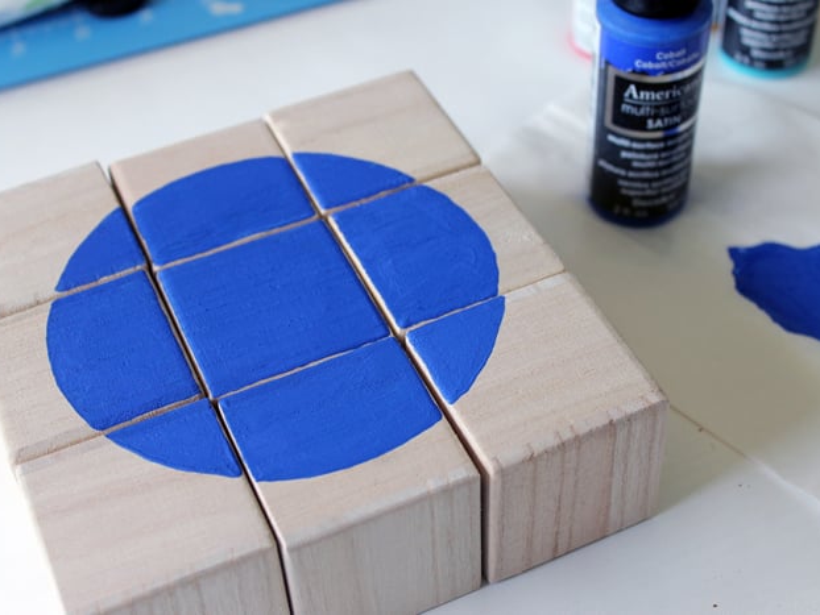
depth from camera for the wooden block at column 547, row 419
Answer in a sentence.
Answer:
The distance between the lens and the wooden block at column 547, row 419 is 18.5 in.
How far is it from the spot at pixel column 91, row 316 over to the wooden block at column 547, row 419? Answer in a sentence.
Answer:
Between the spot at pixel column 91, row 316 and the wooden block at column 547, row 419, the distance is 4.8 in.
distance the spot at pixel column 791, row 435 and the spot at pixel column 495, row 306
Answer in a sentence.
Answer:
The vector from the spot at pixel column 791, row 435 to the spot at pixel column 495, row 306 has a length of 3.6 in.
